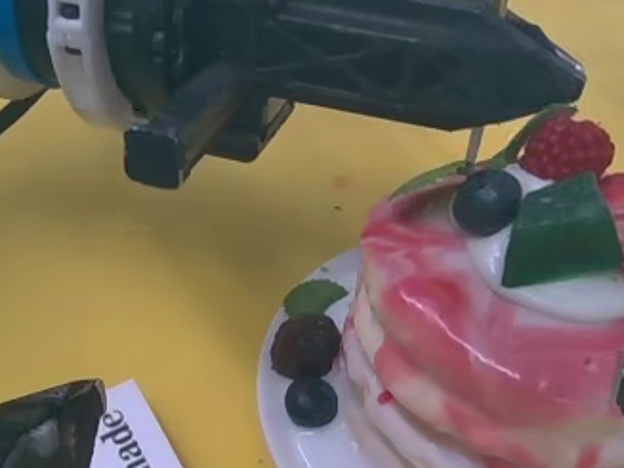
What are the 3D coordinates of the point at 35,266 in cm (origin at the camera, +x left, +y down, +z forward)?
(9.1, 1.1, 24.1)

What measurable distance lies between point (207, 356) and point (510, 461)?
0.100 metres

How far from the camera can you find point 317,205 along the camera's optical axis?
10.40 inches

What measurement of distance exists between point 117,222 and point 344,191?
0.263 ft

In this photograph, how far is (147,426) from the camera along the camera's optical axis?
0.188m

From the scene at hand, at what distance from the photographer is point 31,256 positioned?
0.798ft

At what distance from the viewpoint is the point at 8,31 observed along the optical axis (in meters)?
0.187

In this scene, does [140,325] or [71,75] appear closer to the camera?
[71,75]

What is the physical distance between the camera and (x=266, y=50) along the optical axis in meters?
0.177

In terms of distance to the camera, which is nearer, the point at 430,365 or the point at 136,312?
the point at 430,365

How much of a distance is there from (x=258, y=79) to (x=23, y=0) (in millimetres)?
60

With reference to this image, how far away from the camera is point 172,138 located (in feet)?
0.490

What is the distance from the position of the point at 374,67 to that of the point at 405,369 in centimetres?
6.8

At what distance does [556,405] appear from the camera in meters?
0.142

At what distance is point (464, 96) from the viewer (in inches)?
6.90

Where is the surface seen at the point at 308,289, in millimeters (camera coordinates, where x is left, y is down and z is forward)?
(1, 16, 215)

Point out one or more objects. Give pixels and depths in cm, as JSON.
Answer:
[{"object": "cake", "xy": [548, 331], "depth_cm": 14.2}]

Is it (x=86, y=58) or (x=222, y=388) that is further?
(x=222, y=388)
